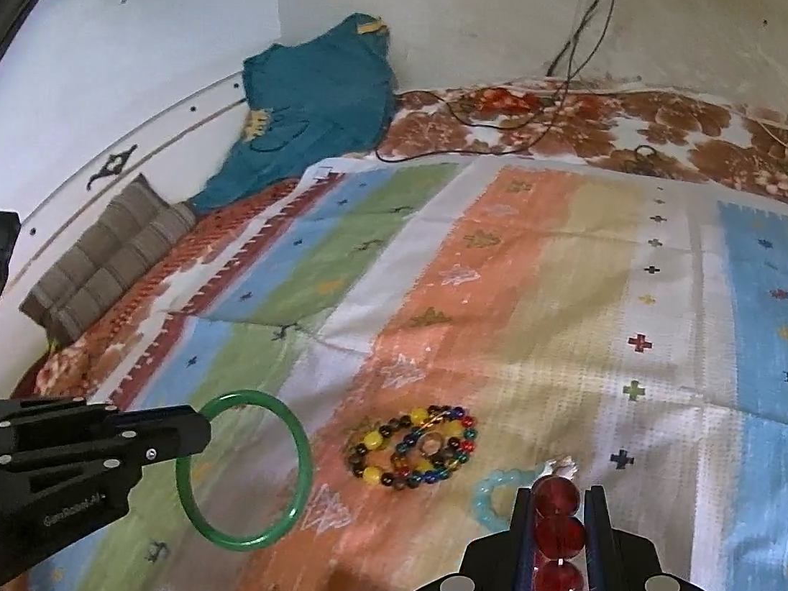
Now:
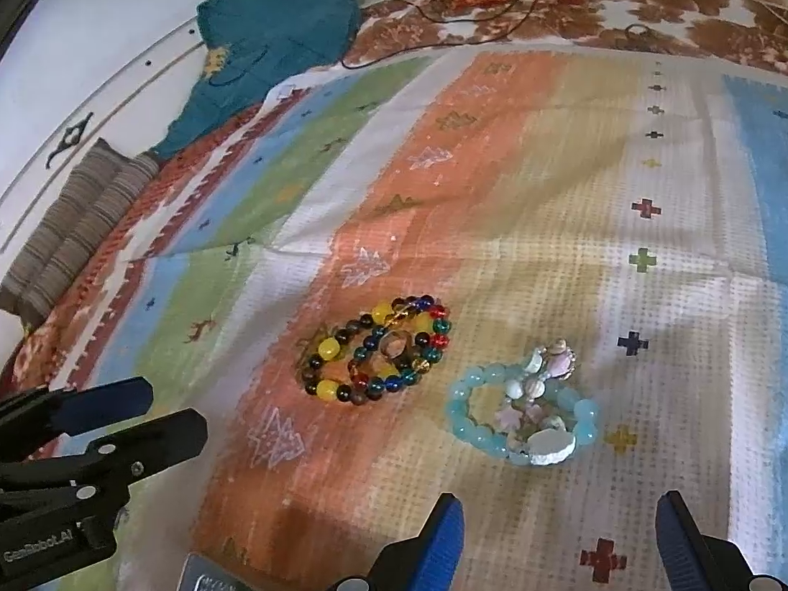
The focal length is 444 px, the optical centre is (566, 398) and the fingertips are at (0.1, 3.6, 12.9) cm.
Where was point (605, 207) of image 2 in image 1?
[606, 341]
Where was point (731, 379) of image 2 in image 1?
[697, 491]
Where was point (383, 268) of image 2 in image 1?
[419, 375]
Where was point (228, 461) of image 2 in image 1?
[279, 522]
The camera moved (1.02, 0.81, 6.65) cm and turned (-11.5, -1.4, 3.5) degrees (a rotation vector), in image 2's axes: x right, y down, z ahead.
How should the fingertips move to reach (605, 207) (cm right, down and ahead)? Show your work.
Match in image 1: (606, 341)
Lens distortion: too large to triangulate
Depth ≈ 28.3 cm
Right of the camera ≈ 2.7 cm
Down from the camera ≈ -13.1 cm
From the fingertips = (right, down, depth) − fingertips = (2.7, -13.1, 28.3) − (0.1, 3.6, 12.9) = (2.6, -16.7, 15.4) cm
Between the fingers? no
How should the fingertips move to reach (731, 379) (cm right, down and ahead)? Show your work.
Match in image 1: (697, 491)
Lens distortion: small
Corrected for the turn = (697, 491) rotated by (11.5, 1.4, -3.5) degrees = (709, 393)
Parallax in x = 709 − 731 = -22 px
Pixels from centre = 709 − 566 = 143 px
Depth = (focal length × move right − pixels from centre × move ahead) / parallax = (444 × 1.02 − 143 × 6.65) / (-22) = (452.88 − 950.95) / (-22) = -498.07 / (-22) = 22.6 cm
Right of the camera ≈ 8.8 cm
Down from the camera ≈ -1.1 cm
From the fingertips = (right, down, depth) − fingertips = (8.8, -1.1, 22.6) − (0.1, 3.6, 12.9) = (8.7, -4.7, 9.7) cm
Between the fingers? no
